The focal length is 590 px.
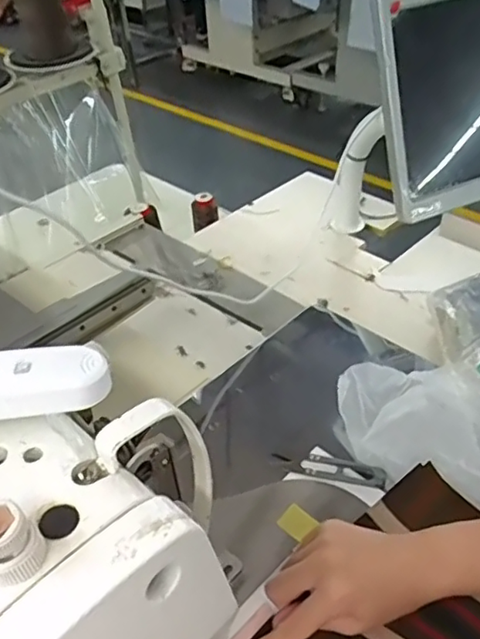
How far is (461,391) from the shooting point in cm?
52.5

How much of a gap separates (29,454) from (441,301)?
0.479 metres

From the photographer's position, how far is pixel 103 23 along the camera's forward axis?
0.901 m

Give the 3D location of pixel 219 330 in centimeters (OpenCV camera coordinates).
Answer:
(-2.2, 1.3, 66.2)

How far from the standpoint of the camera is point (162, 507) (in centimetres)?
19.8

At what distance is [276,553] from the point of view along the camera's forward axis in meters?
0.468

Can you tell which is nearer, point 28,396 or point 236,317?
point 28,396

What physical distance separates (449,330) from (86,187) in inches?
24.47

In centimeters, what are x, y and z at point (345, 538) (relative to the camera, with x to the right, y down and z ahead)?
(7.4, 15.5, 40.3)

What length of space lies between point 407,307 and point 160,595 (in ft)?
1.827

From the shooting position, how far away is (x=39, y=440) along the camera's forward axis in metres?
0.218

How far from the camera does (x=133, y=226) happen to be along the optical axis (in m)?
0.849

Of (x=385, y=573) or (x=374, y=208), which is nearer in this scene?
(x=385, y=573)

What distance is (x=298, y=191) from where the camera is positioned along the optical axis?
89.8cm

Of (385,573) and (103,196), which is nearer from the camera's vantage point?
(385,573)

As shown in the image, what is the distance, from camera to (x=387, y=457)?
0.497m

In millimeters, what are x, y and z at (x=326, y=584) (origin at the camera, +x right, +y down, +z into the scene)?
(58, 178, 379)

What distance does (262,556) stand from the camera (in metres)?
0.465

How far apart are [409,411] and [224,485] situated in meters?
0.187

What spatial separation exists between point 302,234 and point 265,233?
0.179ft

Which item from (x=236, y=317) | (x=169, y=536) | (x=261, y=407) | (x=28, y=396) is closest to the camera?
(x=169, y=536)

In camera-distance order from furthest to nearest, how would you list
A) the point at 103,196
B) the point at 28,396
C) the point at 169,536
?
1. the point at 103,196
2. the point at 28,396
3. the point at 169,536

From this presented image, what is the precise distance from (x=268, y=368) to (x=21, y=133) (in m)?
0.550
